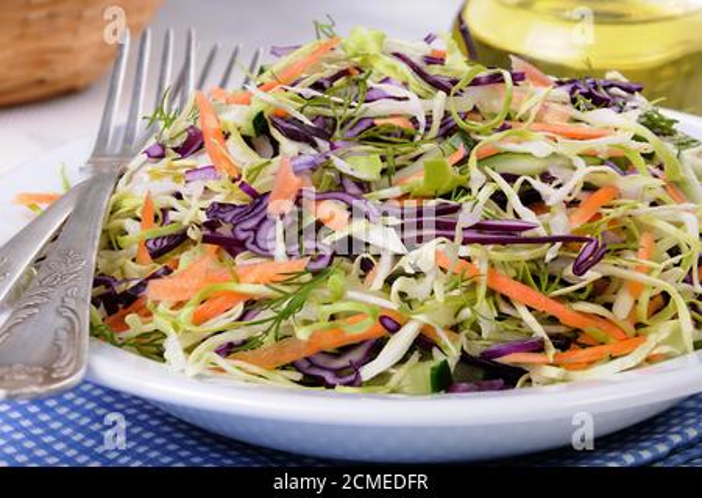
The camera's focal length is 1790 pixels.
the shredded carrot near (323, 342) major axis length - 7.0 cm
longest extent of the dill sprig near (290, 300) - 3.1 cm
